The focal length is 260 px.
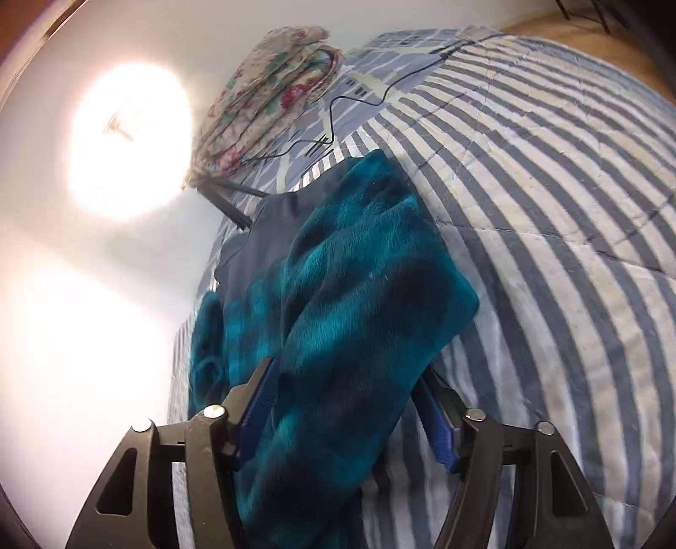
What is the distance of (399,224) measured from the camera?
12.8 cm

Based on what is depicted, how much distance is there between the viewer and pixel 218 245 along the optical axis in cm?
75.0

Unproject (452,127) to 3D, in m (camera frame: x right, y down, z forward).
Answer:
(0.099, -0.144, 0.178)

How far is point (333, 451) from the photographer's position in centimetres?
9.8

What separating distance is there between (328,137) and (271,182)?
0.659 ft

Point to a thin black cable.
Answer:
(359, 101)

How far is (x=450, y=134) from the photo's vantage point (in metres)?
0.177

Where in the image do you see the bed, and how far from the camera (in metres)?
[549, 211], 0.098 metres

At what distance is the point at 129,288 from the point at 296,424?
2.480 feet

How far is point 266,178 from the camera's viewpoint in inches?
24.88

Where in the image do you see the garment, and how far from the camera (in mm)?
(359,275), 122 mm

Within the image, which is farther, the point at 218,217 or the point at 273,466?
the point at 218,217

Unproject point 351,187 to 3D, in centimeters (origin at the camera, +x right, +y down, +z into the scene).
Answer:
(1.1, -8.5, 19.8)

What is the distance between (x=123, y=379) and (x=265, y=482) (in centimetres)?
64.6

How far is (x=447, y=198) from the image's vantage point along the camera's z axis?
156 millimetres

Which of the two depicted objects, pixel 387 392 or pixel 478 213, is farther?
pixel 478 213

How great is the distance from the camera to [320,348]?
0.362 feet

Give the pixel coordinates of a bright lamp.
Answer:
(127, 139)

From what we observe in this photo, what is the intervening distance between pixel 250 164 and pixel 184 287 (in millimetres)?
540

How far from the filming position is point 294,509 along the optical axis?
0.301 ft
